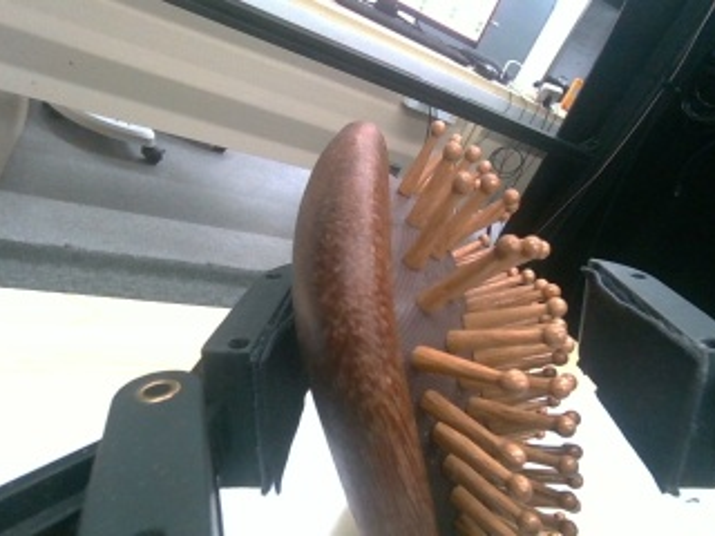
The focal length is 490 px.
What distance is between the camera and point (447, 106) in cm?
102.7

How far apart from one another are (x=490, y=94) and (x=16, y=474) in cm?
139.5

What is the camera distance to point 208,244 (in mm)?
1482

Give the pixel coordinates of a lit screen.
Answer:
[450, 12]

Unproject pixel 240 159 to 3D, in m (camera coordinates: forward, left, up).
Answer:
(2.022, 0.472, 0.442)

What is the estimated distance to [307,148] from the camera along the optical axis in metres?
1.361

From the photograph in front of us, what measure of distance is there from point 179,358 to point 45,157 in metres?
1.509

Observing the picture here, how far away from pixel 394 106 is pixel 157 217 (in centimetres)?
77.0

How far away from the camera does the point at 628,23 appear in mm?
1064

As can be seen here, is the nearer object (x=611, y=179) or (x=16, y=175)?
(x=611, y=179)

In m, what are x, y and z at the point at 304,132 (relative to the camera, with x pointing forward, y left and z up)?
(1.328, 0.139, 0.366)

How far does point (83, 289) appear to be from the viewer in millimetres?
1173

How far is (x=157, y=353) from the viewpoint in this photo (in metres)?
0.307

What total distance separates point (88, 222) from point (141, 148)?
459 millimetres

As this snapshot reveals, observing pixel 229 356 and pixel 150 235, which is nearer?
pixel 229 356

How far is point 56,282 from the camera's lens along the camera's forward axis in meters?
1.160

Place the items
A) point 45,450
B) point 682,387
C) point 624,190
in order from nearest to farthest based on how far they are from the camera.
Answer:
point 682,387
point 45,450
point 624,190

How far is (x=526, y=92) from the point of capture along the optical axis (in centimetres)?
150.1
